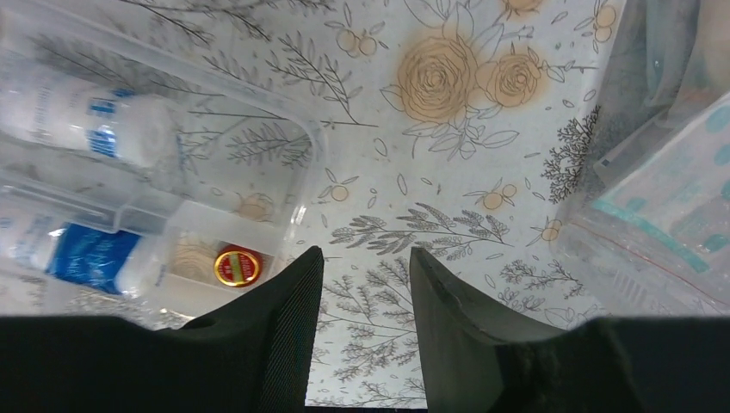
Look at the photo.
Q: From the camera, how far is the spot at column 352, row 132? Use m. No need to be exact. Just the number.
A: 0.19
Q: Need to know the nearer one: the spot at column 605, row 282 or the spot at column 55, row 66.
A: spot at column 55, row 66
Q: Compared with the spot at column 41, row 73, is the spot at column 194, row 286 farther from the camera?
A: Yep.
Q: Could you work out the distance between the spot at column 32, row 224 and the spot at column 55, row 66? Use m. No need to be exact. Just the number.
A: 0.07
Q: How much distance lies between the spot at column 41, row 73 and the spot at column 352, row 132, point to point? Use m. No need to be exact. Just the number.
A: 0.13
Q: Between the spot at column 194, row 286 and the spot at column 492, row 83, what's the distance? Use m. No need to be exact. Just the number.
A: 0.20
Q: Please report the distance between the lens and the spot at column 492, row 83. Use m. No need to be exact. Just the number.
A: 0.19
Q: Let me know the depth of the spot at column 32, row 224. Use m. No need to be exact. Just the number.
A: 0.16
